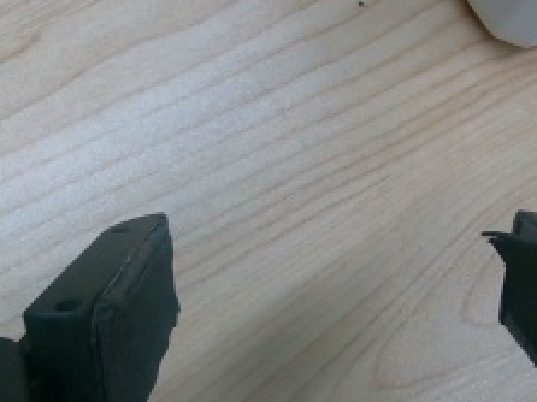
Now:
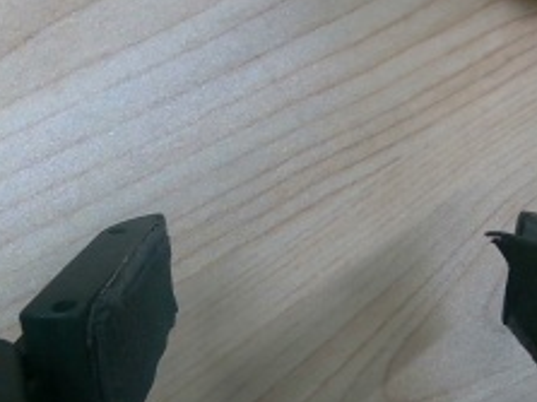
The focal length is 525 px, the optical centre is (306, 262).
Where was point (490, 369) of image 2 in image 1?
[468, 359]
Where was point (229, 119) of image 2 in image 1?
[244, 142]
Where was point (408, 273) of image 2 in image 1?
[396, 274]
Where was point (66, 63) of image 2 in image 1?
[107, 96]
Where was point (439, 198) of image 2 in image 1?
[423, 211]
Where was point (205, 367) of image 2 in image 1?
[221, 352]
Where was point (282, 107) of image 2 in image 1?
[289, 133]
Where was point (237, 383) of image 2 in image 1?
[247, 367]
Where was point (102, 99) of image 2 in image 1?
[137, 126]
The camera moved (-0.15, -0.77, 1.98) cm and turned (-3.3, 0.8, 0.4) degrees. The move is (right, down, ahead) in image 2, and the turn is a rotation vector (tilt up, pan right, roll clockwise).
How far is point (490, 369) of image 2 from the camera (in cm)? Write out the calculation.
Same point in image 1: (468, 359)
Lens distortion: small
Corrected for the turn = (468, 359) rotated by (3.3, -0.8, -0.4) degrees = (459, 327)
Shift in y = 327 - 369 = -42 px
Pixels from centre = 327 - 262 = 65 px
Depth = (focal length · move down - pixels from centre · move ahead) / shift = (525 · (-0.77) - 65 · 1.98) / (-42) = (-404.25 - 128.7) / (-42) = -532.95 / (-42) = 12.7 cm
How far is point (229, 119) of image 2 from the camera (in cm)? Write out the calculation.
Same point in image 1: (244, 142)
Lens distortion: small
Corrected for the turn = (244, 142) rotated by (3.3, -0.8, -0.4) degrees = (235, 110)
Shift in y = 110 - 119 = -9 px, too small to triangulate
Depth by eye ≈ 12.4 cm
